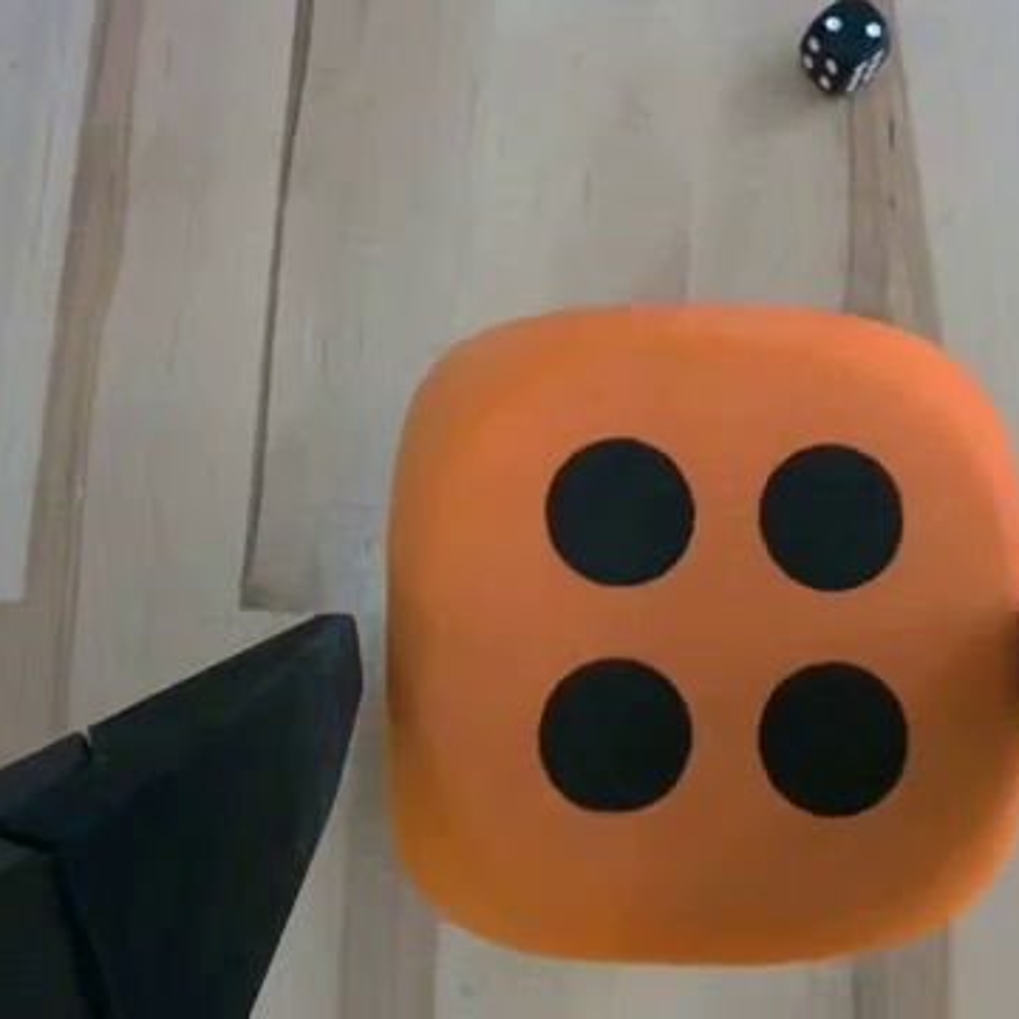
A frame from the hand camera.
(1) After a quarter turn clockwise of the image, which of the orange-red die at (709, 598) or the small black die at (842, 75) lies closer to the right edge?
(1) the small black die (2) the orange-red die
Solution: 1
(2) Which half, bottom or top, does the orange-red die at (709, 598) occupy after the frame is given a three-quarter turn clockwise?
(1) bottom (2) top
Solution: 2
